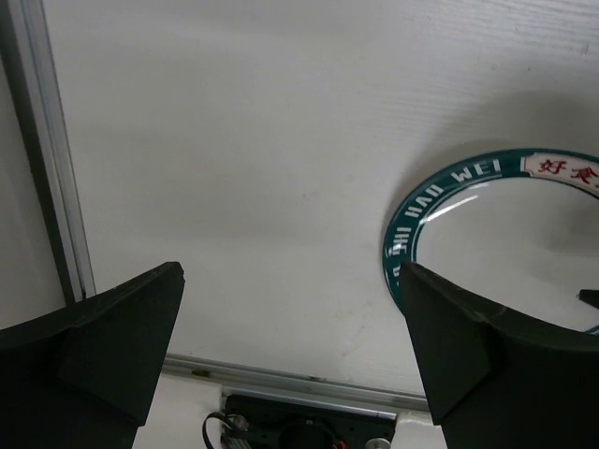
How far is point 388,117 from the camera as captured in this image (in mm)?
264

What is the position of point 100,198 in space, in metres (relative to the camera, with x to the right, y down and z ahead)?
(-0.177, -0.027, 0.320)

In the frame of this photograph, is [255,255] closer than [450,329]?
No

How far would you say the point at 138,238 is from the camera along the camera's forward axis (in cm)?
33.5

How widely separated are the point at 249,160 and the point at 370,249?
12.6 cm

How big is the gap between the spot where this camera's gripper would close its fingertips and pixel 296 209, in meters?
0.16

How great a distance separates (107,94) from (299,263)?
0.672 ft

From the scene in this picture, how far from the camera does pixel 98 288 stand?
14.49 inches

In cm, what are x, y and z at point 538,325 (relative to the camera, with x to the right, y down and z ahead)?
(5.2, 2.1, 8.0)

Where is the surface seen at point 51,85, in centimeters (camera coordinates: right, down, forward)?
(-19.5, -11.2, 28.2)

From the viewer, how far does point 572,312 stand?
323 mm

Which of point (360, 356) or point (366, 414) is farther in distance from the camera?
point (366, 414)

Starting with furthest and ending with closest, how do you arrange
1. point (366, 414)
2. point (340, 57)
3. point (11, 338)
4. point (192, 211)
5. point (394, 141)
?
point (366, 414) → point (192, 211) → point (394, 141) → point (340, 57) → point (11, 338)

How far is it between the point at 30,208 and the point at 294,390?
346 millimetres

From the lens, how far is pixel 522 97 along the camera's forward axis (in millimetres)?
249

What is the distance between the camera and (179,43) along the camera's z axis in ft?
0.84

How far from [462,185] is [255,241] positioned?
176 mm

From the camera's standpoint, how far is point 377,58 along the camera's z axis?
0.25 m

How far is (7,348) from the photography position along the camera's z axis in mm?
65

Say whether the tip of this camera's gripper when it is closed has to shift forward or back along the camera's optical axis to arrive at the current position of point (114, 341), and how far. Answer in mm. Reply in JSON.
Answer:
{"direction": "back", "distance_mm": 51}

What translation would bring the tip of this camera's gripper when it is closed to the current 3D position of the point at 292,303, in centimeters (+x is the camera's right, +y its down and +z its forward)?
(-0.3, 5.5, 20.2)

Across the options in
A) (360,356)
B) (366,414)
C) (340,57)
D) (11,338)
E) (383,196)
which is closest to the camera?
(11,338)

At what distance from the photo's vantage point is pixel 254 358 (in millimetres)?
391

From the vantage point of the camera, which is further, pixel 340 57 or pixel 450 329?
pixel 340 57

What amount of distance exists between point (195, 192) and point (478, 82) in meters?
0.23

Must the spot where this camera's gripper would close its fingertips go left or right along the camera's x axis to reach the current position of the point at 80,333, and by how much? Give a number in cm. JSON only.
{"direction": "left", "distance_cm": 4.5}

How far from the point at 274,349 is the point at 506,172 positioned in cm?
27.1
